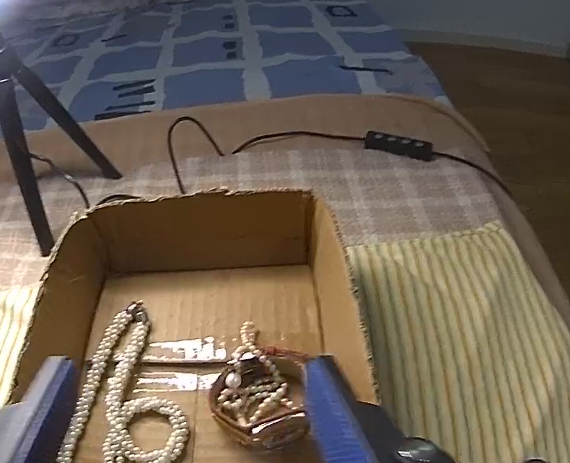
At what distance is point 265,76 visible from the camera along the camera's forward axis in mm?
601

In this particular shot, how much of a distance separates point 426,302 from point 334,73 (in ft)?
1.352

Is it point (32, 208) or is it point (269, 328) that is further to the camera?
point (32, 208)

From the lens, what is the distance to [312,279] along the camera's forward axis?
30.6cm

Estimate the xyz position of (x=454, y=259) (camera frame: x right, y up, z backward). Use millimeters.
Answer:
(130, -20, -320)

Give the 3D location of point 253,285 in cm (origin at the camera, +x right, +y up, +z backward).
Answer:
(-2.1, -3.8, -30.6)

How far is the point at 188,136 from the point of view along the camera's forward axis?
45.9 cm

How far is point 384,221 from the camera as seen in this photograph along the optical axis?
0.359 meters

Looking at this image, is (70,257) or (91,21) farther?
(91,21)

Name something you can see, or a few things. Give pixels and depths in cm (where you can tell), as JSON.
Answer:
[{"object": "pearl necklace", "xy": [122, 419]}, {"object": "open cardboard box", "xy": [345, 275], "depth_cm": 23.9}, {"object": "tripod", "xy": [14, 145], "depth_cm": 31.1}]

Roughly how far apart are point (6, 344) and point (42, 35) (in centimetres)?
88.9

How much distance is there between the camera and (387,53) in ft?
2.199

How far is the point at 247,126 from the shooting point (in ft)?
1.542

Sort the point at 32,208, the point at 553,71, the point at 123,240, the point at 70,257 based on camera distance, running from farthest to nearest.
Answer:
1. the point at 553,71
2. the point at 32,208
3. the point at 123,240
4. the point at 70,257

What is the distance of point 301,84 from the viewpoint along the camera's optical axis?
57.6 centimetres

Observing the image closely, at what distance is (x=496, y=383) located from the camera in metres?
0.250

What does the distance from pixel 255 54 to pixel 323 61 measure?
111 millimetres

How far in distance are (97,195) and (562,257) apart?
86.3cm
